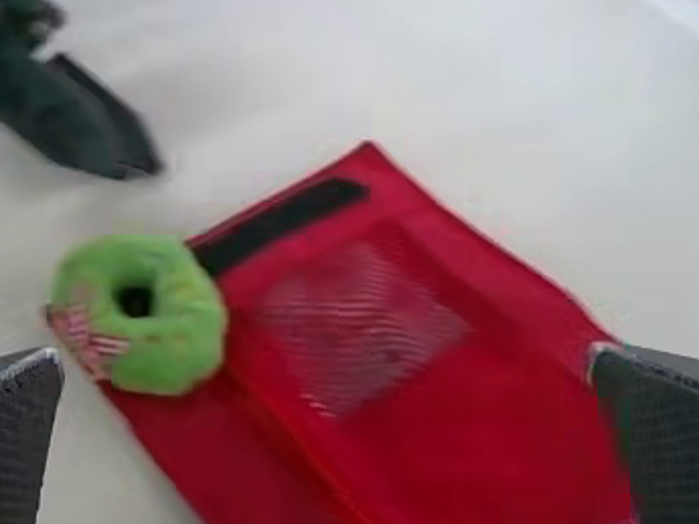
Need depth of pixel [122, 310] from the camera.
a. 13.5 centimeters b. 30.9 centimeters c. 46.8 centimeters d. 20.4 centimeters
=> b
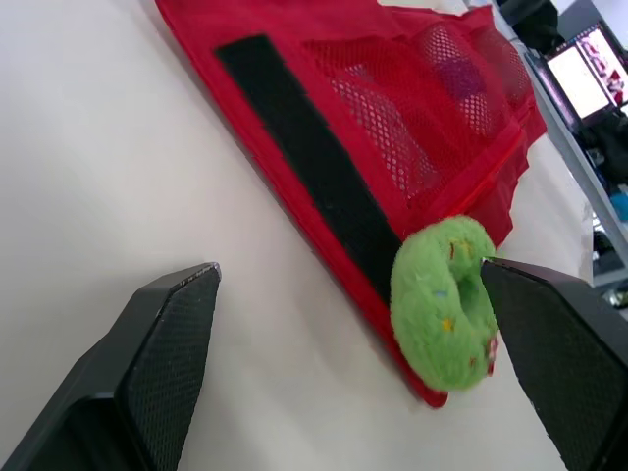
Need depth of pixel [265, 384] from the camera.
a. 5.4 centimeters b. 10.2 centimeters
=> b
